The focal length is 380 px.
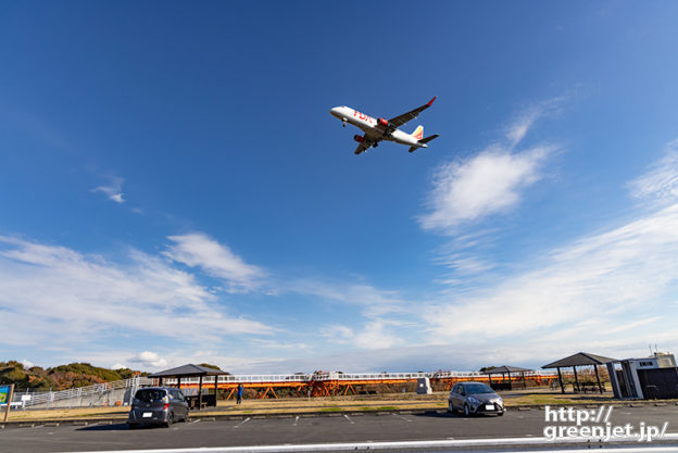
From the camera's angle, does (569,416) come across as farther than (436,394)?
No

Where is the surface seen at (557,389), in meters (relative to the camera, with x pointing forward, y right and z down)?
(35.66, 20.47, 15.24)

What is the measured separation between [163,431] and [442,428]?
8794 mm

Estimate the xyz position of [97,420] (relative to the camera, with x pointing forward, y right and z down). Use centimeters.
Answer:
(1568, -994, 800)

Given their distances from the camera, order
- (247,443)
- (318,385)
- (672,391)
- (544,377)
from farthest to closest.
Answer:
1. (544,377)
2. (318,385)
3. (672,391)
4. (247,443)

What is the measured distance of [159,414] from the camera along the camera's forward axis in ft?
44.5

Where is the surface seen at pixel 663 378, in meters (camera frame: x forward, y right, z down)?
(19.92, 16.94, 7.95)

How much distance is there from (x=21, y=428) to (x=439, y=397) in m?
23.2

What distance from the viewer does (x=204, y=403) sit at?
2389cm

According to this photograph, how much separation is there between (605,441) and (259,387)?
39298 mm

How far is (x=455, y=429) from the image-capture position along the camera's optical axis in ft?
34.3

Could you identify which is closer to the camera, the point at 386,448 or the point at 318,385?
the point at 386,448

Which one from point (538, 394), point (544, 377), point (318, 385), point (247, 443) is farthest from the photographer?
point (544, 377)

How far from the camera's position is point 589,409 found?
1568cm

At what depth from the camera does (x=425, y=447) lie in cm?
262

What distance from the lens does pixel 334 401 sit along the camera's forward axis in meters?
26.4

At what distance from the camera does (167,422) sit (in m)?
13.7

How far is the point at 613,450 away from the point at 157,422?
48.4ft

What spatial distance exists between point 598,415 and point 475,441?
49.1 ft

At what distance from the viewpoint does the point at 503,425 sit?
11.1 metres

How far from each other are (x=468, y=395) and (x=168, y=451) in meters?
13.9

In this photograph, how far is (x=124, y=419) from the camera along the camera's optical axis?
15.7 meters

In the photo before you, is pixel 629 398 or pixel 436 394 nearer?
pixel 629 398
